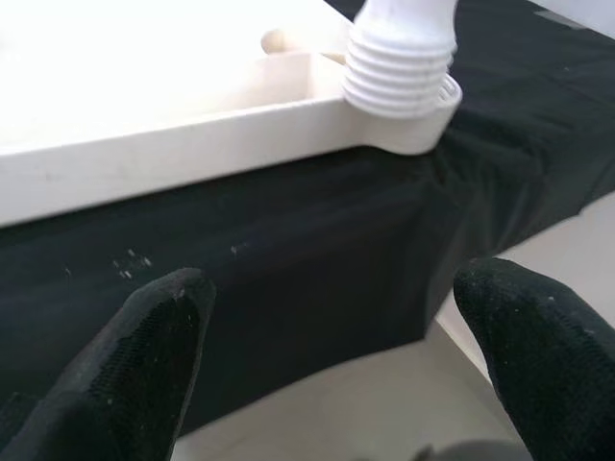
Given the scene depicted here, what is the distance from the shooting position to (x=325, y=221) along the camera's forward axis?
22.9 cm

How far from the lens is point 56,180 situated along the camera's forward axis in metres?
0.191

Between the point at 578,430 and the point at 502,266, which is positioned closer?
the point at 578,430

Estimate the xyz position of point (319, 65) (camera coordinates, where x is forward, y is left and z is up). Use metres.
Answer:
(0.267, -0.006, 0.112)

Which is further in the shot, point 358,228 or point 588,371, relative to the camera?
point 358,228

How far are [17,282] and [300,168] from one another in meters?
0.157

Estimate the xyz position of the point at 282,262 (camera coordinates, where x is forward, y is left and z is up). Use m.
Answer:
(0.223, 0.016, -0.018)

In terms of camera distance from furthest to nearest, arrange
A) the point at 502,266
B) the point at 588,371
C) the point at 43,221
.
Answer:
the point at 43,221 > the point at 502,266 > the point at 588,371

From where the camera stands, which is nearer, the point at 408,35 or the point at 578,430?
the point at 578,430

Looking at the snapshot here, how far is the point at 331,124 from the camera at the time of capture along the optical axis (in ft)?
0.794

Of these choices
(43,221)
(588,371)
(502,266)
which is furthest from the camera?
(43,221)

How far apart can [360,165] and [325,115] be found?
1.65 inches

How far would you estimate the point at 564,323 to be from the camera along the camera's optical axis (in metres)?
0.068

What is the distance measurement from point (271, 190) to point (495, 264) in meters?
0.156

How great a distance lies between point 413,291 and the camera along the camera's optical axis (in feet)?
0.976

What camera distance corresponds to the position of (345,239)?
239 millimetres

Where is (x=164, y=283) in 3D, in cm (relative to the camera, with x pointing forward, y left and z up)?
(8.3, 3.1, -1.1)

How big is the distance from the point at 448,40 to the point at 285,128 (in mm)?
102

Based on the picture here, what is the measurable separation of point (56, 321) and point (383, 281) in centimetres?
19.5

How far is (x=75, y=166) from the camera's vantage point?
192mm

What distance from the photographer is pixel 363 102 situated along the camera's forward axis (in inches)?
9.35

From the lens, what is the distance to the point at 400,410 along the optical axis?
34.04 inches

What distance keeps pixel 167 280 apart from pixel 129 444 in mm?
32
